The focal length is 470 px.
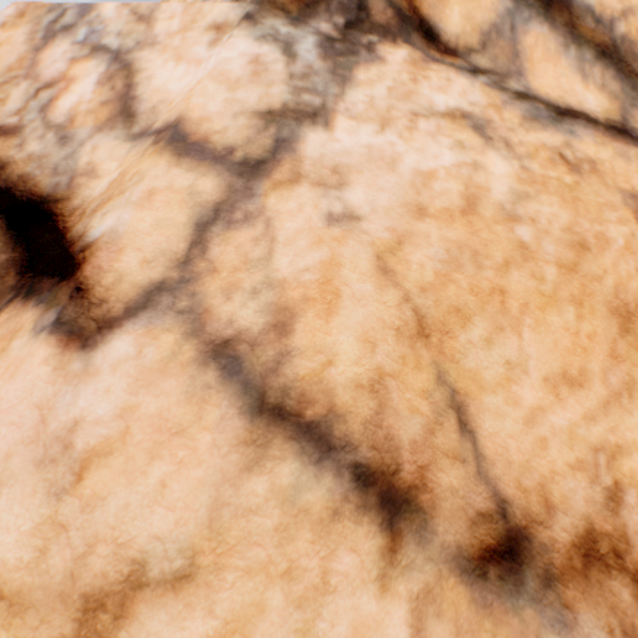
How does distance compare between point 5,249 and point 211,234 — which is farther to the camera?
point 5,249

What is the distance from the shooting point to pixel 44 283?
2.74 meters

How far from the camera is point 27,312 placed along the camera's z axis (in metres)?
2.64

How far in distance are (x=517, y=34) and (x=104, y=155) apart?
3.79m

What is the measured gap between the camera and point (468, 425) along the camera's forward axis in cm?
241

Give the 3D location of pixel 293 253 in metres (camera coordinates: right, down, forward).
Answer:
(-0.13, -0.36, 2.59)

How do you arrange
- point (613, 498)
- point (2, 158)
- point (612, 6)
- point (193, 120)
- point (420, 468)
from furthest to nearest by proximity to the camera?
point (612, 6) → point (2, 158) → point (193, 120) → point (613, 498) → point (420, 468)

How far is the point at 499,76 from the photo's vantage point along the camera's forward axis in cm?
399

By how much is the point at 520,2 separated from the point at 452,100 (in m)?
1.67

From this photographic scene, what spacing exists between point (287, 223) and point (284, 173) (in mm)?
394

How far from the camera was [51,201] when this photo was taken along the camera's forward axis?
323cm

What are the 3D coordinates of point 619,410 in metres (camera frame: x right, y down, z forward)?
(1.83, 0.55, 2.71)

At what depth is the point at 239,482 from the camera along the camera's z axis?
79.6 inches

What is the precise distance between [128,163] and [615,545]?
3.68 metres

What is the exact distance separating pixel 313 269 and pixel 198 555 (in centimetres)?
142

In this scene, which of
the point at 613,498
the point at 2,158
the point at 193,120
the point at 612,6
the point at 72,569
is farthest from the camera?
the point at 612,6

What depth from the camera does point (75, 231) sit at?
2.95m

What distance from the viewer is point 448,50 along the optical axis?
13.2ft

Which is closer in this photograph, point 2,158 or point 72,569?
point 72,569

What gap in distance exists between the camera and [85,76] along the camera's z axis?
3.67 metres

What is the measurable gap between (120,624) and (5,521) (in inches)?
23.9

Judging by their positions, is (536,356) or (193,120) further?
(193,120)

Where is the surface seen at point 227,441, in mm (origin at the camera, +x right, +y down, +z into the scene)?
(-387, 527, 2102)
